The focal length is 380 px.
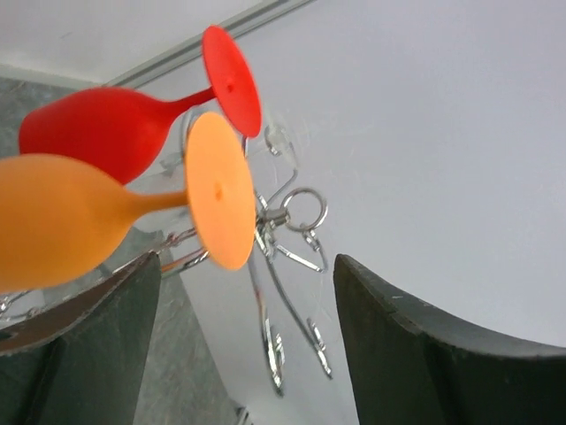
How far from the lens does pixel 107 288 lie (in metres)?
0.10

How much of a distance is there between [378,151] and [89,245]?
1.866ft

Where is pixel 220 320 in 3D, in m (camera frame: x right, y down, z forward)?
(-0.133, 0.229, 0.797)

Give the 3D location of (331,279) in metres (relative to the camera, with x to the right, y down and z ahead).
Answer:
(0.089, 0.127, 0.735)

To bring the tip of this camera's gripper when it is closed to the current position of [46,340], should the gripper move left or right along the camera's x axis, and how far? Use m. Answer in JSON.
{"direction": "left", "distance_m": 0.029}

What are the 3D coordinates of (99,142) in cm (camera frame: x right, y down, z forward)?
(-12.8, -4.9, 25.6)

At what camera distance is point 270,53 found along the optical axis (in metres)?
0.68

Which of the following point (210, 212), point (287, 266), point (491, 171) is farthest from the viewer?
point (287, 266)

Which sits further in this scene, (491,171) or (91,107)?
(491,171)

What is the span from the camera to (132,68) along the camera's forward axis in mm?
697

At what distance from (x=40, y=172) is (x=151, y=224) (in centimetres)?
54.1

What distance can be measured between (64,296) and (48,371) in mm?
481

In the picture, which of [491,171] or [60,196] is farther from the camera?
[491,171]

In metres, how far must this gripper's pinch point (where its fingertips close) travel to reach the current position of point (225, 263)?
0.03

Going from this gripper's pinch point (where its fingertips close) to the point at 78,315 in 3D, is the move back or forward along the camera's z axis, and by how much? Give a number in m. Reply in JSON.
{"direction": "back", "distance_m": 0.067}

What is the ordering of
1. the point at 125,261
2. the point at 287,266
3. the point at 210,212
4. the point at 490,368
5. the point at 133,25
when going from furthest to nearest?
the point at 287,266 > the point at 125,261 > the point at 133,25 > the point at 210,212 > the point at 490,368

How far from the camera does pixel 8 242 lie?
7.00 inches

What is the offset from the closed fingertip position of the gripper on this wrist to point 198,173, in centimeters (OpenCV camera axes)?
(-2.2, -3.5, 1.0)

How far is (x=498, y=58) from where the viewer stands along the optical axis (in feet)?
2.03

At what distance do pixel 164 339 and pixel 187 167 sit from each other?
0.57m

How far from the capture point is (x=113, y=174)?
268mm

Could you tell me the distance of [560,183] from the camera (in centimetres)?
63.6

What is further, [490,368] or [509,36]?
[509,36]

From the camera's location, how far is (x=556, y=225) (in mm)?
648

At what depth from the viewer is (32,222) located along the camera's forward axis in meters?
0.18

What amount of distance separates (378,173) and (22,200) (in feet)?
1.93

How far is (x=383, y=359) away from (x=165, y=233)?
70.1cm
